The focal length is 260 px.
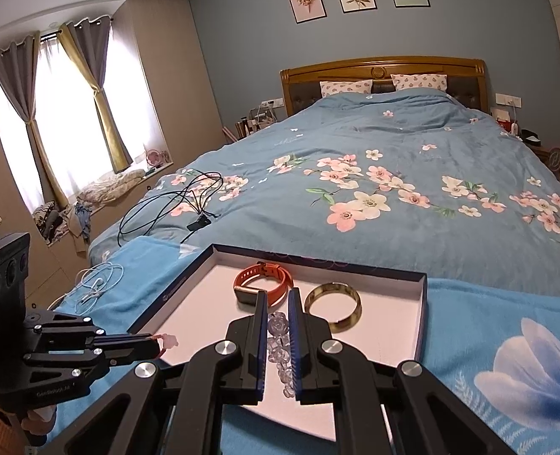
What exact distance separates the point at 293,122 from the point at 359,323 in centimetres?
156.7

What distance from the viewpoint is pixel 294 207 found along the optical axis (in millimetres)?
576

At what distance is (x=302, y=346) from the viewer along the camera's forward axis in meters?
0.08

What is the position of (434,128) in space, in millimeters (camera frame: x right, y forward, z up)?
(853, 1176, 553)

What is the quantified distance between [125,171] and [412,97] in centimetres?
251.3

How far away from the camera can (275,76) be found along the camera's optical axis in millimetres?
2215

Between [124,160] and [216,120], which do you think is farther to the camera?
[216,120]

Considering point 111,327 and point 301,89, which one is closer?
point 111,327

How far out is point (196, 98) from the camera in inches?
97.21

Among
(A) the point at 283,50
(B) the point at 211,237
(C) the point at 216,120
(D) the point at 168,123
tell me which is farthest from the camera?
(C) the point at 216,120

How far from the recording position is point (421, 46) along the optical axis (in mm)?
1430

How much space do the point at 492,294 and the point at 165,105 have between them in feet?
8.92

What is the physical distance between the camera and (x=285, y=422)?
17.2cm

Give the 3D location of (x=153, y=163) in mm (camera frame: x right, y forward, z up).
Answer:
(-1287, 2363, 662)

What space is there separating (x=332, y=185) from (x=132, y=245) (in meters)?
0.49

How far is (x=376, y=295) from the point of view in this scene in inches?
10.63

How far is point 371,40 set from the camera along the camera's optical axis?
1.61 meters

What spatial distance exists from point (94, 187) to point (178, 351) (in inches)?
89.37

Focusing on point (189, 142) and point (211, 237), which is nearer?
point (211, 237)

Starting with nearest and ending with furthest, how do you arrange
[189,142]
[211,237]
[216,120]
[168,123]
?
[211,237]
[168,123]
[189,142]
[216,120]

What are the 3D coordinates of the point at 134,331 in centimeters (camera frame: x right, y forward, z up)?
(-17.5, 25.9, -12.5)

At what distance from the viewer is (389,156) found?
0.81 m

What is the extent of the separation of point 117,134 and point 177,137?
0.64m
